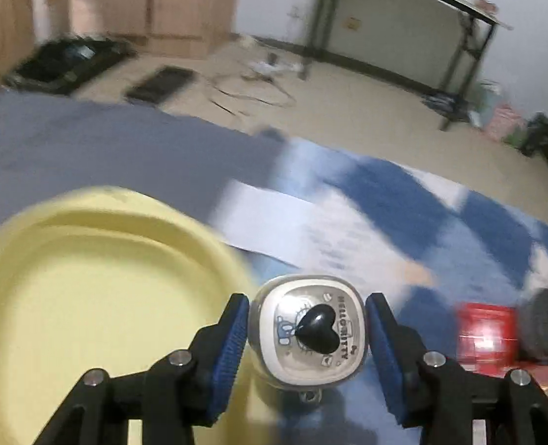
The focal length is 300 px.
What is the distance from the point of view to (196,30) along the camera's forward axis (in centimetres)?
141.6

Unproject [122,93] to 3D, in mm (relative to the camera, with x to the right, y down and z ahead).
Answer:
(-733, -605, 1219)

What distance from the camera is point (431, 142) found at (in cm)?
139.3

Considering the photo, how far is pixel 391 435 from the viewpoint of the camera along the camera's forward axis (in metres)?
0.170

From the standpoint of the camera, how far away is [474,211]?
0.304 m

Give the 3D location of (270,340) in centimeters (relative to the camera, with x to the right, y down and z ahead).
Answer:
(-0.2, 4.0, 9.8)

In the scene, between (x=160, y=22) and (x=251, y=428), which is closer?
(x=251, y=428)

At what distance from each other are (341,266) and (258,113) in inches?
45.23

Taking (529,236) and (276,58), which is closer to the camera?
(529,236)

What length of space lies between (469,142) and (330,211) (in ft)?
5.544

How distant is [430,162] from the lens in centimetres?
127.1

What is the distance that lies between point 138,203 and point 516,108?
230.1cm

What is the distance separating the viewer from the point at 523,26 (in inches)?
43.06

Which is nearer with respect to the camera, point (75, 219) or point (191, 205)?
point (75, 219)

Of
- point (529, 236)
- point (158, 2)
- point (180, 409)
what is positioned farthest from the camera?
point (158, 2)

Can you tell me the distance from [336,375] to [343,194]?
22.0 centimetres

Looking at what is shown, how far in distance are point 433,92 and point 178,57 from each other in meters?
1.662

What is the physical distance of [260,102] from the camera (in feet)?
4.361

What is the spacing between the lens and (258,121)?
48.55 inches

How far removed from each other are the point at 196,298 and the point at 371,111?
1518mm

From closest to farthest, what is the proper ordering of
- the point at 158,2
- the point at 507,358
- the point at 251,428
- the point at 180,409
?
1. the point at 180,409
2. the point at 251,428
3. the point at 507,358
4. the point at 158,2

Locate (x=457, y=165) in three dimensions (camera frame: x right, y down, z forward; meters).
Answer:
(0.916, -0.294, 1.308)

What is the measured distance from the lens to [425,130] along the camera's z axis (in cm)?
145.5
